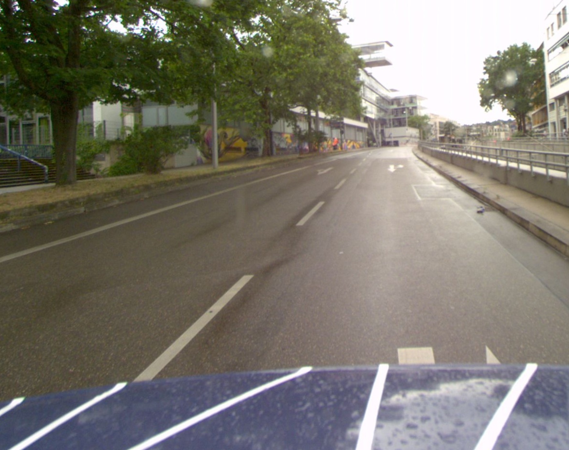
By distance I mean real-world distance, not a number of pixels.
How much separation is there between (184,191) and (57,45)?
5.95 meters

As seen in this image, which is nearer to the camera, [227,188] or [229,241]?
[229,241]

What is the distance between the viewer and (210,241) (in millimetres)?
8511

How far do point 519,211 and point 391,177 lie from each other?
9.80 metres

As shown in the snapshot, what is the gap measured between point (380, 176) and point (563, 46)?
143 feet

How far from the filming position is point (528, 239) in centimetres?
623

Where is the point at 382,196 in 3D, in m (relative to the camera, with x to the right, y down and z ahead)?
(2.91, -0.82, 12.61)

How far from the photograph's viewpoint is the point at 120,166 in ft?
95.5

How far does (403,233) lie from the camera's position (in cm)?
767

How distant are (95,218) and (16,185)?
591 inches

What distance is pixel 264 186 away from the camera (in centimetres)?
1774

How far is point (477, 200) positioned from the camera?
10109 millimetres

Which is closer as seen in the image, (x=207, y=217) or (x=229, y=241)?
(x=229, y=241)

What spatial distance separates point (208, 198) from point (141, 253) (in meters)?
7.07

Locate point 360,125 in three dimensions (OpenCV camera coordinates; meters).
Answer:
(13.71, -17.60, 76.07)

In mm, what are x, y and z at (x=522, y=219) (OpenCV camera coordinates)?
(4220, -28, 7165)

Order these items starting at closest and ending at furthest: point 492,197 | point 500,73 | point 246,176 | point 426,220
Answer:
point 426,220
point 492,197
point 246,176
point 500,73

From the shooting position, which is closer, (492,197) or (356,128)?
(492,197)

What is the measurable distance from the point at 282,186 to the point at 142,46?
28.6 feet

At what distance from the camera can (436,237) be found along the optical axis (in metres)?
7.21

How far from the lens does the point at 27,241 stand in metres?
9.88

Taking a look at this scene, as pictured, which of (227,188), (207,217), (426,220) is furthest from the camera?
(227,188)

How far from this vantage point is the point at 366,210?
10.2m
